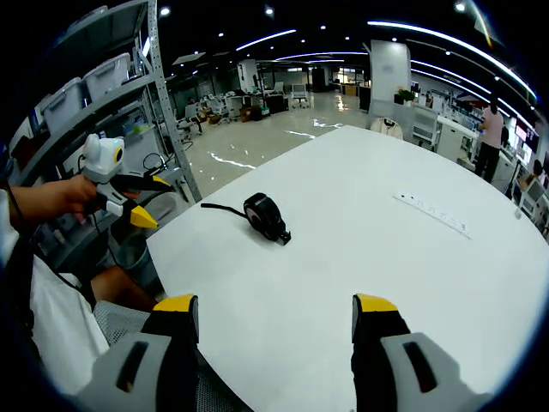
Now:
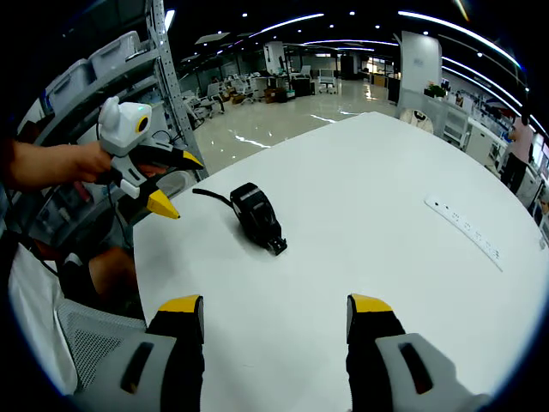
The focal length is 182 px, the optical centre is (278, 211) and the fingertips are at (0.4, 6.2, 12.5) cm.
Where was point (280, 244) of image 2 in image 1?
[286, 236]
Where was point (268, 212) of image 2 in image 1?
[276, 213]
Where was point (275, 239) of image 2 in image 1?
[282, 233]
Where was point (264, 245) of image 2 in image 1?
[274, 239]
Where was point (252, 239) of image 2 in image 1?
[265, 235]
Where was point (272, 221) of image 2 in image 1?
[279, 220]
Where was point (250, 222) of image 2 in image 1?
[265, 222]
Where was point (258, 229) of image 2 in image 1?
[270, 226]
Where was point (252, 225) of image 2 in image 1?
[266, 224]
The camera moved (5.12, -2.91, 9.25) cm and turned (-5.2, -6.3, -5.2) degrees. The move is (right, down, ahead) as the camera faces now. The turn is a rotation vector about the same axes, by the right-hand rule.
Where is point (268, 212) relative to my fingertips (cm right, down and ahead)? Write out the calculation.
Same point in image 1: (276, 213)
Lens distortion: small
Without the rotation = (276, 213) rotated by (5.2, 6.3, 5.2) degrees = (297, 197)
Parallax in x = 297 − 268 = 29 px
Pixels from centre = 297 − 278 = 19 px
Depth = (focal length × move right − pixels from centre × move ahead) ÷ parallax = (182 × 5.12 − 19 × 9.25) ÷ 29 = (931.84 − 175.75) ÷ 29 = 756.09 ÷ 29 = 26.1 cm
Right of the camera = (x − centre x) × depth ÷ focal length = (268 − 278) × 26.1 ÷ 182 = -1.4 cm
Down from the camera = (y − centre y) × depth ÷ focal length = (212 − 211) × 26.1 ÷ 182 = 0.1 cm
From the fingertips = (right, down, depth) − fingertips = (-1.4, 0.1, 26.1) − (0.4, 6.2, 12.5) = (-1.8, -6.1, 13.6) cm
If I closed now, would that point be between the fingertips? no
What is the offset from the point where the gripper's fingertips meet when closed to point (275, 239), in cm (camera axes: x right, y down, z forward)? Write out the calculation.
Same point in image 1: (282, 233)
Lens distortion: small
Without the rotation = (282, 233) rotated by (5.2, 6.3, 5.2) degrees = (301, 218)
Parallax in x = 301 − 275 = 26 px
Pixels from centre = 301 − 278 = 23 px
Depth = (focal length × move right − pixels from centre × move ahead) ÷ parallax = (182 × 5.12 − 23 × 9.25) ÷ 26 = (931.84 − 212.75) ÷ 26 = 719.09 ÷ 26 = 27.7 cm
Right of the camera = (x − centre x) × depth ÷ focal length = (275 − 278) × 27.7 ÷ 182 = -0.5 cm
Down from the camera = (y − centre y) × depth ÷ focal length = (239 − 211) × 27.7 ÷ 182 = 4.3 cm
From the fingertips = (right, down, depth) − fingertips = (-0.5, 4.3, 27.7) − (0.4, 6.2, 12.5) = (-0.9, -1.9, 15.2) cm
If I closed now, would that point be between the fingertips? no
